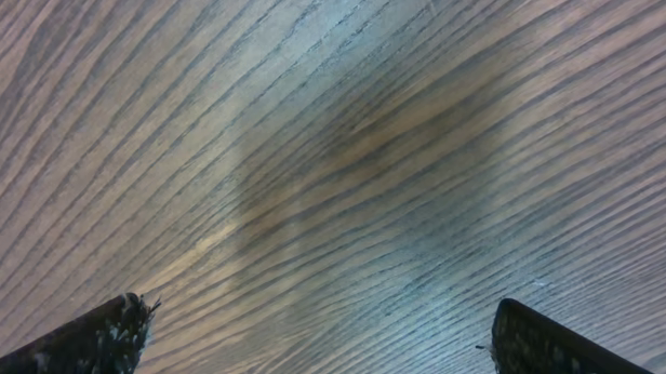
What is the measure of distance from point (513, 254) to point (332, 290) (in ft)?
0.28

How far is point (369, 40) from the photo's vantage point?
0.456ft

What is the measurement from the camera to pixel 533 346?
0.08 m

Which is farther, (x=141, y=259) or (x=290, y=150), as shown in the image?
(x=141, y=259)

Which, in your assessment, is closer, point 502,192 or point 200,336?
point 502,192

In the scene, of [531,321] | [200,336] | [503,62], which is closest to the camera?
[531,321]

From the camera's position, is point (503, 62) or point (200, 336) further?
point (200, 336)

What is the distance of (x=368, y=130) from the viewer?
0.15 meters

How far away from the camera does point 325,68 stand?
144 mm

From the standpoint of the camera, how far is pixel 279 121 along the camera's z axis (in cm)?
15.2

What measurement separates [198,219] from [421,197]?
0.347 ft

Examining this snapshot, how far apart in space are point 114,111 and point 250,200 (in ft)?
0.25

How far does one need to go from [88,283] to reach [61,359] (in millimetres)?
153

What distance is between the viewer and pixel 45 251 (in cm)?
18.5

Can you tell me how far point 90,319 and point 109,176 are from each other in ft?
0.38

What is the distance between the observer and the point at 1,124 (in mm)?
167

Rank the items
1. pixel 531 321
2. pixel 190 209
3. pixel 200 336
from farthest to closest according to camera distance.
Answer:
1. pixel 200 336
2. pixel 190 209
3. pixel 531 321

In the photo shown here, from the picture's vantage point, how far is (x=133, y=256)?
0.589 ft

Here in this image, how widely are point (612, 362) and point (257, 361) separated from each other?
0.549 feet

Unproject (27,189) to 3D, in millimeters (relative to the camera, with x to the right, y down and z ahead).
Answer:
(-157, 1, 176)

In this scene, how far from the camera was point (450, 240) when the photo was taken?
15.8 centimetres

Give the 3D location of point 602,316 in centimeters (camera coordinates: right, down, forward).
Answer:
(12.2, 5.8, 16.0)

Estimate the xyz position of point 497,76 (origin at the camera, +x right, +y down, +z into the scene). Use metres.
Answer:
(0.064, -0.043, 0.137)
